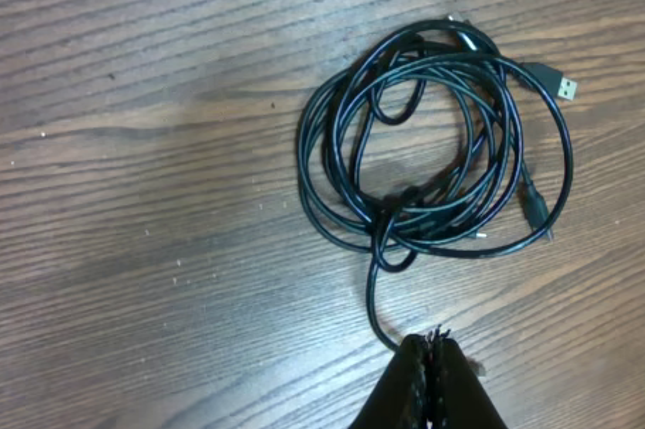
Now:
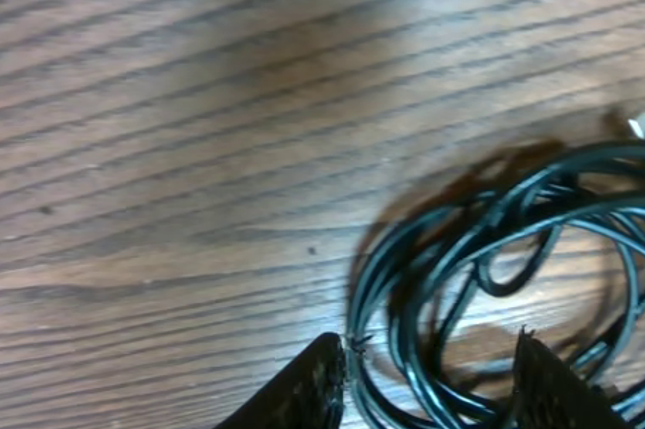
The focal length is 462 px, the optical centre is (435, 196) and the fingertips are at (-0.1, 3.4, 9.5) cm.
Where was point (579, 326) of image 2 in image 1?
[447, 162]
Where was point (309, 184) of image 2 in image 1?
[269, 62]
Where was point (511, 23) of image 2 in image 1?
out of view
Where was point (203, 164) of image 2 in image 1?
[205, 48]
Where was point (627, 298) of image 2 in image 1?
[467, 132]
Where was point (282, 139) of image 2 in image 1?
[253, 33]
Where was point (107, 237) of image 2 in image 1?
[147, 94]
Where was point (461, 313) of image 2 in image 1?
[367, 139]
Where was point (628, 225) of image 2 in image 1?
[457, 80]
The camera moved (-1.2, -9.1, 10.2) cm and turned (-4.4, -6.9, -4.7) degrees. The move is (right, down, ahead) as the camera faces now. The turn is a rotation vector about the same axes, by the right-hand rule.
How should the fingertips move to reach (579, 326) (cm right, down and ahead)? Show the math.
Same point in image 1: (447, 162)
Lens distortion: small
With the camera's turn undone = (447, 162) rotated by (4.4, 6.9, 4.7) degrees = (508, 129)
Shift in y = 129 - 326 = -197 px
Pixels from centre = 129 - 196 = -67 px
Depth = (focal length · move down - pixels from centre · move ahead) / shift = (462 · (-9.1) - (-67) · 10.2) / (-197) = (-4204.2 - (-683.4)) / (-197) = -3520.8 / (-197) = 17.9 cm
Right of the camera = (x - centre x) · depth / focal length = (579 - 435) · 17.9 / 462 = 5.6 cm
Down from the camera = (y - centre y) · depth / focal length = (326 - 196) · 17.9 / 462 = 5.0 cm
Offset = (right, down, depth) - fingertips = (5.6, 5.0, 17.9) - (-0.1, 3.4, 9.5) = (5.7, 1.6, 8.4) cm
Between the fingers? no
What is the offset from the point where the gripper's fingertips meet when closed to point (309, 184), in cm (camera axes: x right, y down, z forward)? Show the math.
Same point in image 1: (269, 62)
Lens distortion: small
With the camera's turn undone = (269, 62) rotated by (4.4, 6.9, 4.7) degrees = (339, 17)
Shift in y = 17 - 184 = -167 px
Pixels from centre = 17 - 196 = -179 px
Depth = (focal length · move down - pixels from centre · move ahead) / shift = (462 · (-9.1) - (-179) · 10.2) / (-167) = (-4204.2 - (-1825.8)) / (-167) = -2378.4 / (-167) = 14.2 cm
Right of the camera = (x - centre x) · depth / focal length = (309 - 435) · 14.2 / 462 = -3.9 cm
Down from the camera = (y - centre y) · depth / focal length = (184 - 196) · 14.2 / 462 = -0.4 cm
Offset = (right, down, depth) - fingertips = (-3.9, -0.4, 14.2) - (-0.1, 3.4, 9.5) = (-3.8, -3.8, 4.7) cm
Between the fingers? no
